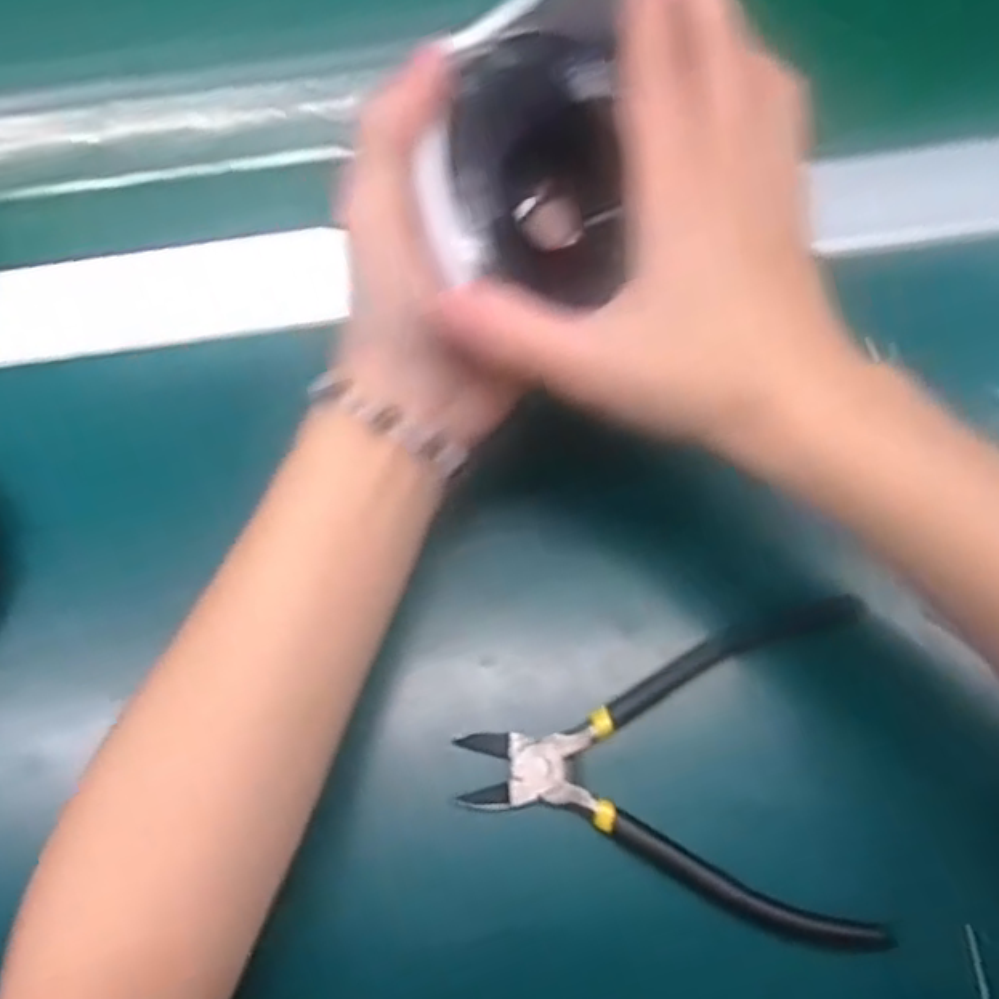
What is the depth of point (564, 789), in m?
0.324
